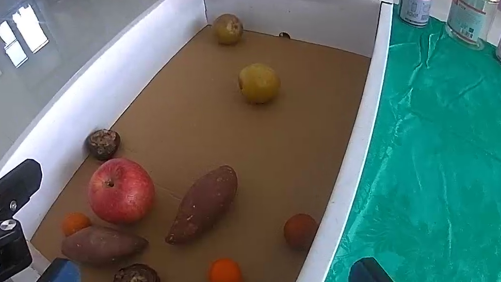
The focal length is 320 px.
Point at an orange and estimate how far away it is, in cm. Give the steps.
Location: (223, 276)
Opposite edges: (208, 277), (242, 277)
Span in the image = 242 - 208 = 34 px
Actual span ≈ 2.9 cm
Depth = focal length * actual span / span in the image = 320 * 2.9 / 34 = 27.3 cm
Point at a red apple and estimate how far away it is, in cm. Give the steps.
Location: (120, 189)
Opposite edges: (97, 169), (144, 216)
Span in the image = sqrt((144 - 97)^2 + (216 - 169)^2) = 66 px
Actual span ≈ 6.5 cm
Depth = focal length * actual span / span in the image = 320 * 6.5 / 66 = 31.5 cm
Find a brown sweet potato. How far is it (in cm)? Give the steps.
Location: (209, 196)
Opposite edges: (172, 243), (232, 168)
Span in the image = sqrt((232 - 172)^2 + (243 - 168)^2) = 96 px
Actual span ≈ 9.2 cm
Depth = focal length * actual span / span in the image = 320 * 9.2 / 96 = 30.7 cm
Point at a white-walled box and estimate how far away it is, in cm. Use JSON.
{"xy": [326, 16], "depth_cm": 40.5}
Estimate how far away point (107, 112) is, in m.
0.393
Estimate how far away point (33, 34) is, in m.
1.973
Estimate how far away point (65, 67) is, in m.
1.583
